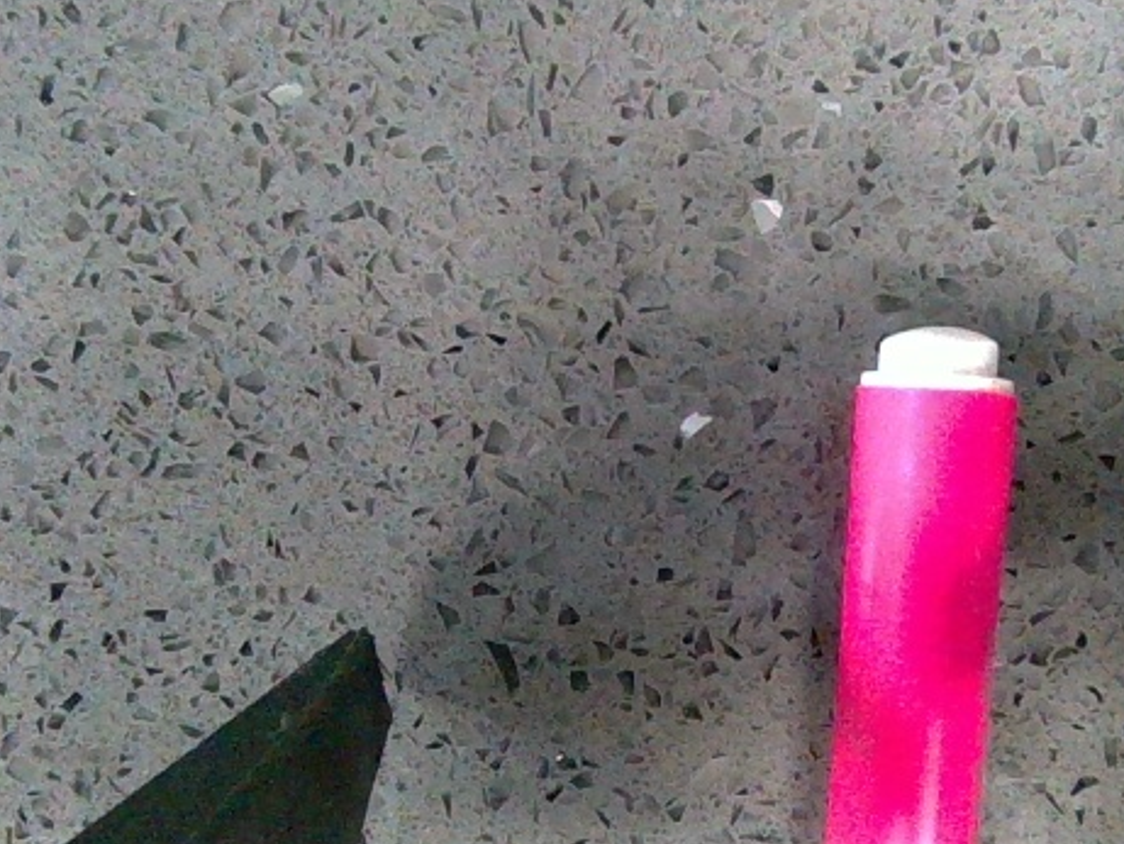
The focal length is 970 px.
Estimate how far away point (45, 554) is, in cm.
10.8
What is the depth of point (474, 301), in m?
0.104
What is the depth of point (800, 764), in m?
0.103
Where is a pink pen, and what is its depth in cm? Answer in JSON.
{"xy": [937, 415], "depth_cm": 8.9}
